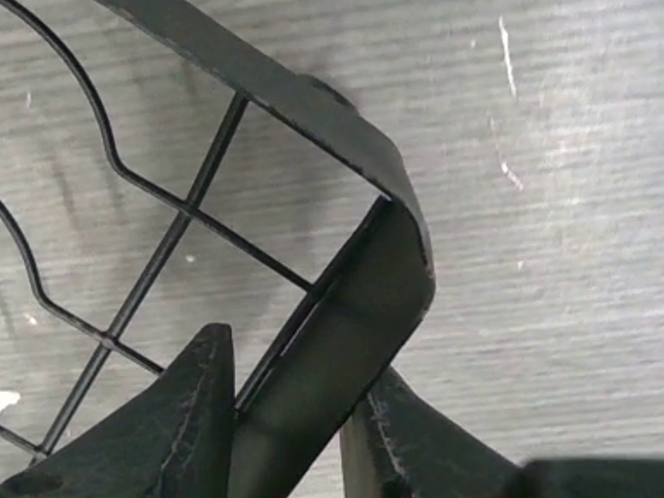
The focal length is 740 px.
**The spot at (251, 256) — depth (centimeters)? Format: JSON**
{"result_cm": 18}

**Quick sanity check: the spot at (405, 160) more than 30cm out from the camera? Format: JSON**
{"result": false}

**Of the two, the spot at (630, 160) and the spot at (398, 390), which one is farther back? Format: JSON**
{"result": "spot at (630, 160)"}

**How far does the spot at (119, 60) lie from the point of view of this shot (centimeters)? Format: JSON**
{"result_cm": 16}

**So how far is the spot at (405, 160) from the spot at (398, 390) (centimeters)? Format: JSON**
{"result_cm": 7}

**The spot at (630, 160) from the spot at (119, 60), distance (centimeters)? Format: JSON**
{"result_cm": 11}

**The spot at (74, 457) nearer to the lens than the spot at (445, 220)? Format: JSON**
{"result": true}

